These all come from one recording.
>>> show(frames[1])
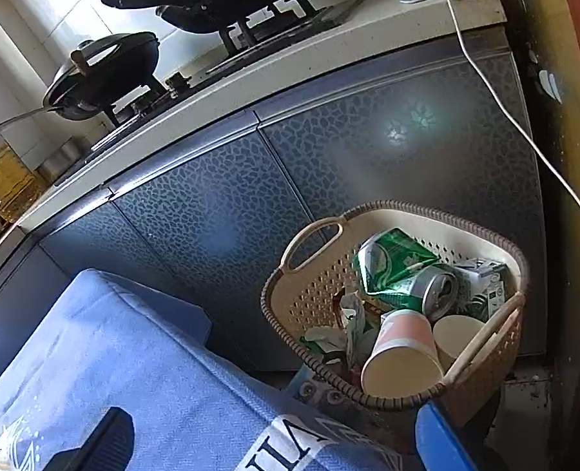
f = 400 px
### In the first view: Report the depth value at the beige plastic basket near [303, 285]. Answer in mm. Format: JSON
{"result_mm": 519}

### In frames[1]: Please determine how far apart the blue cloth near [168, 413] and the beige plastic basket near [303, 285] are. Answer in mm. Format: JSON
{"result_mm": 298}

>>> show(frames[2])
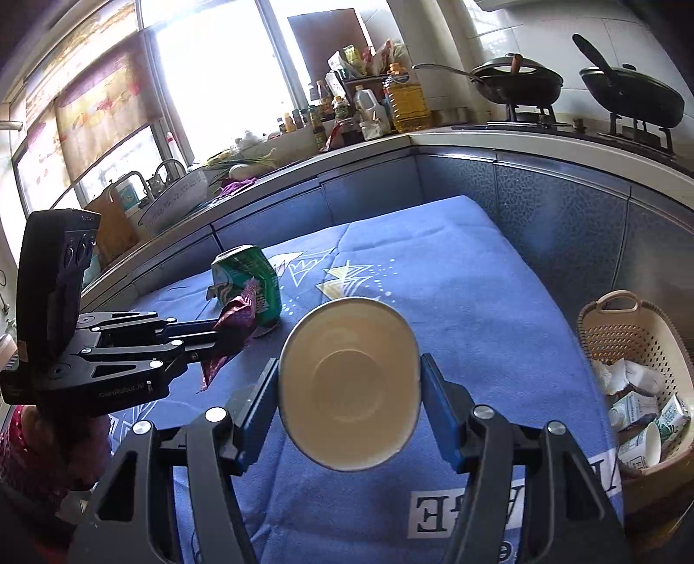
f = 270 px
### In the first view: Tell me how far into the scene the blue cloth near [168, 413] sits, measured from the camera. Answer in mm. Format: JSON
{"result_mm": 246}

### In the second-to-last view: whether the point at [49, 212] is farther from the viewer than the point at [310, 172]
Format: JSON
{"result": true}

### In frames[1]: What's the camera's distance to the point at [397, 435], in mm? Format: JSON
{"result_mm": 318}

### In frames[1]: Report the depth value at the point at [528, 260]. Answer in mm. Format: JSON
{"result_mm": 557}

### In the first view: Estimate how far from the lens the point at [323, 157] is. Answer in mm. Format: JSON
{"result_mm": 565}

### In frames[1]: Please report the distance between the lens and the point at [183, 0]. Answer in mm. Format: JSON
{"result_mm": 530}

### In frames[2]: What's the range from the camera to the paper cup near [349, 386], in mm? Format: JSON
{"result_mm": 105}

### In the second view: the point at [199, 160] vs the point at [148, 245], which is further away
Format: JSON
{"result": "point at [199, 160]"}

